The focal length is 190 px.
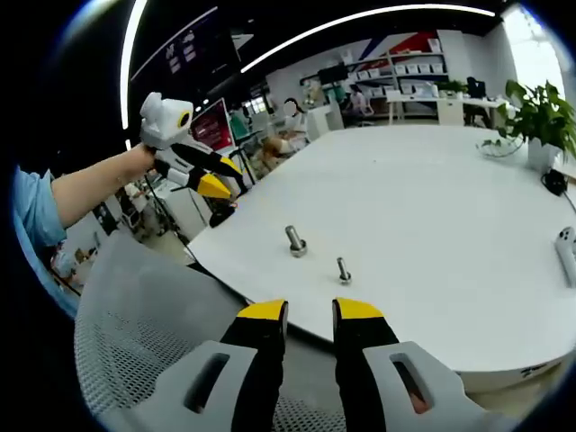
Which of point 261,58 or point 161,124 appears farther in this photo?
point 261,58

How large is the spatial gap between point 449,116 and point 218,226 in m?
3.183

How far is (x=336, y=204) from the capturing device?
1.648 feet

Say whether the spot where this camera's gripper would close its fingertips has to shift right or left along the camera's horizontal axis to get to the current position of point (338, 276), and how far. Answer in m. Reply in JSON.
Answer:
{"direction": "right", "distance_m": 0.054}

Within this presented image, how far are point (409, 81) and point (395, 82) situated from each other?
1.306 feet

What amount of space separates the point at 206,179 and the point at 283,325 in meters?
0.223

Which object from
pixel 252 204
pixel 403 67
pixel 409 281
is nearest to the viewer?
pixel 409 281

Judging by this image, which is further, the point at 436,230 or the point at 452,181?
the point at 452,181

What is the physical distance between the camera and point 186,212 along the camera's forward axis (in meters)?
2.164

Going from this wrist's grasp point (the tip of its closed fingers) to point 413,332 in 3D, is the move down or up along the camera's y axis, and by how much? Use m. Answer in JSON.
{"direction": "down", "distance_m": 0.102}

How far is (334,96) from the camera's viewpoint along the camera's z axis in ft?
11.937

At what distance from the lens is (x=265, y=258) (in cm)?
41.8

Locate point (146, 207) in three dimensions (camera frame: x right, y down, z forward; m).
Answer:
(-3.420, -0.206, 3.175)

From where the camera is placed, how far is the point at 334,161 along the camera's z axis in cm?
75.8

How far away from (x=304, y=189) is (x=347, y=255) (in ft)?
1.096

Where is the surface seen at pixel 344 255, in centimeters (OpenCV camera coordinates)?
(8.1, 7.3, 35.4)

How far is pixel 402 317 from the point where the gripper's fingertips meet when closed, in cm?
18.3

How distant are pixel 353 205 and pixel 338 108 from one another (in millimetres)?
4128

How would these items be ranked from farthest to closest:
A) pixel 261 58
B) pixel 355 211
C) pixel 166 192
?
1. pixel 261 58
2. pixel 166 192
3. pixel 355 211

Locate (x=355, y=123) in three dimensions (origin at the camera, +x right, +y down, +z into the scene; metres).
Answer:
(1.268, -2.210, 4.034)

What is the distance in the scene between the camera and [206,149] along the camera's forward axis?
0.280 meters

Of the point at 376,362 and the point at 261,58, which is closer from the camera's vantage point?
the point at 376,362

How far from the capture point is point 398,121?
3892 millimetres

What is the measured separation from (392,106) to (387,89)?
92.95 inches

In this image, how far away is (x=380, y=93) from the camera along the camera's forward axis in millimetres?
4235

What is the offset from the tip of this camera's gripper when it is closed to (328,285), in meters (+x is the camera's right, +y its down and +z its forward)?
(0.035, 0.062, 0.182)

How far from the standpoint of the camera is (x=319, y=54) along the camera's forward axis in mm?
4027
